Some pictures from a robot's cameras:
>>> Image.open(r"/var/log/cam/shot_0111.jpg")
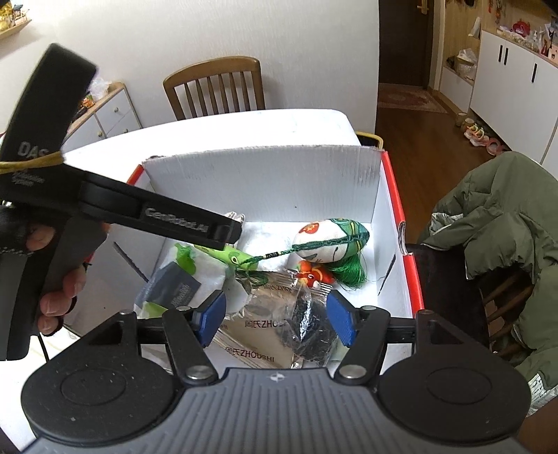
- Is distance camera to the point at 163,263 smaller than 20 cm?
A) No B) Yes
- A) No
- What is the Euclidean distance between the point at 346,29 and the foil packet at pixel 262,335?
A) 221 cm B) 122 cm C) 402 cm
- B) 122 cm
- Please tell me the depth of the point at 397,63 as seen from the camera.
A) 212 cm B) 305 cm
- A) 212 cm
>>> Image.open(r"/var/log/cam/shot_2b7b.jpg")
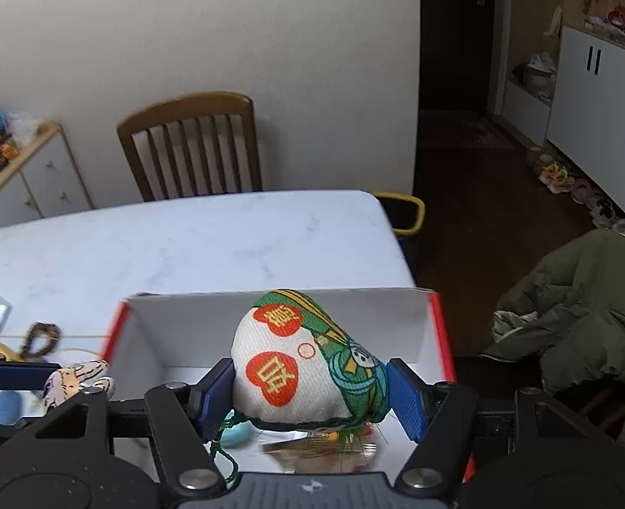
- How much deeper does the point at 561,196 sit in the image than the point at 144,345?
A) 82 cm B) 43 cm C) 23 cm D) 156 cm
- D) 156 cm
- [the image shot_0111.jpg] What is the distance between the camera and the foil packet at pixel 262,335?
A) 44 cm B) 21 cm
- B) 21 cm
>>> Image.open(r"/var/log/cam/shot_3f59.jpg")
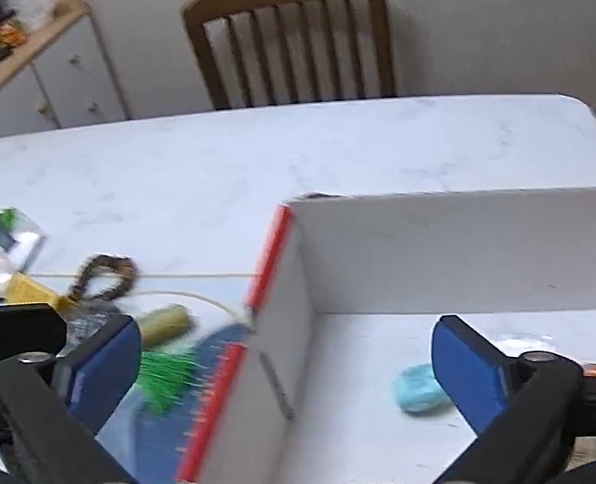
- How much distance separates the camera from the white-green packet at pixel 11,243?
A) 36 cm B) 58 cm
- B) 58 cm
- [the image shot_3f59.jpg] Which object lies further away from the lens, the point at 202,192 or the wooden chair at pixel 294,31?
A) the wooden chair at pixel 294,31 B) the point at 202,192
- A) the wooden chair at pixel 294,31
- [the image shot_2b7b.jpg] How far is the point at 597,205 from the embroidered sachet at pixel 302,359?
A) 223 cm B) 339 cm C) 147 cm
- A) 223 cm
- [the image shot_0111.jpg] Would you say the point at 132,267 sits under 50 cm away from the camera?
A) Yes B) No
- A) Yes
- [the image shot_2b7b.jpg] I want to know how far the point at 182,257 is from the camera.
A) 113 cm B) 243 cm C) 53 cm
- C) 53 cm
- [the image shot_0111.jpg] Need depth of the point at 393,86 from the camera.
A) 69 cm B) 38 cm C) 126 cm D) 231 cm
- D) 231 cm
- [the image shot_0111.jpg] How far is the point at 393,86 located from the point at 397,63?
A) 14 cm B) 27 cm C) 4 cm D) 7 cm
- B) 27 cm
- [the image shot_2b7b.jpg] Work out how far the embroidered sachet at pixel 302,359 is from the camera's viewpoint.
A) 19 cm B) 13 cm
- B) 13 cm
